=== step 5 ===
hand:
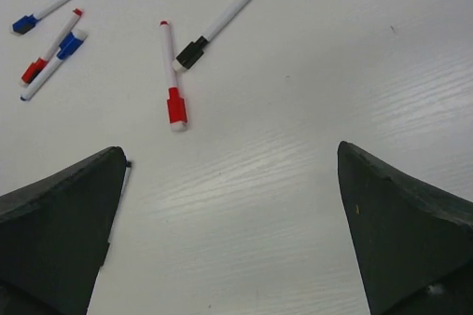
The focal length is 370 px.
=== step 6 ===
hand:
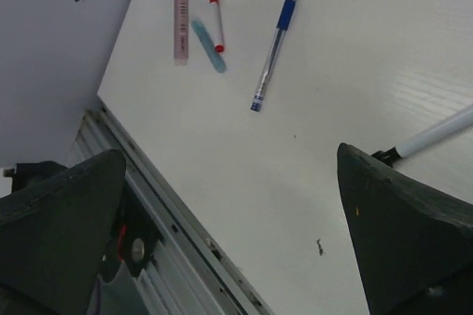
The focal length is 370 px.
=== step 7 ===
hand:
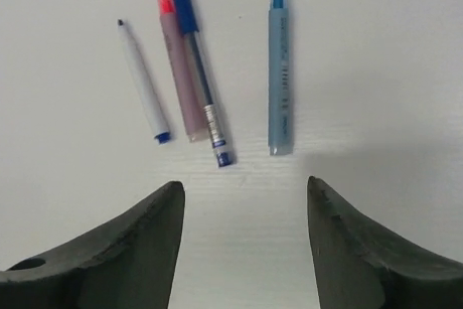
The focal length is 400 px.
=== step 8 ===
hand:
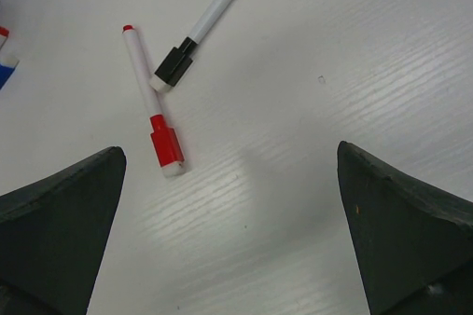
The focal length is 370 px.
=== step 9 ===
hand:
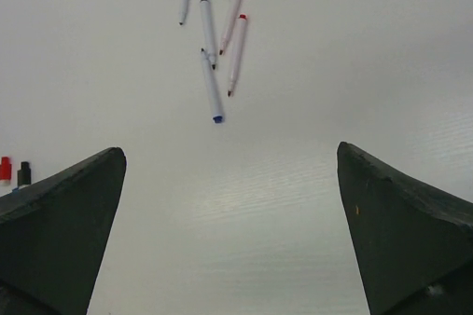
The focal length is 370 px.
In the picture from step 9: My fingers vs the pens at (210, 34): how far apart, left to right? left: 2.9 cm
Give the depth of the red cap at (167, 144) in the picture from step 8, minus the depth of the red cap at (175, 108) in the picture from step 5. -10.3 cm
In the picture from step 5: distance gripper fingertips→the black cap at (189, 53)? approx. 20.9 cm
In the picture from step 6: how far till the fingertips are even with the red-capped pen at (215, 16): approx. 30.0 cm
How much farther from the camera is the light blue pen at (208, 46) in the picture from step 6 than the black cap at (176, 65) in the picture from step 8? 20.6 cm
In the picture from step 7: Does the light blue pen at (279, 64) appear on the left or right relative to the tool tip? right
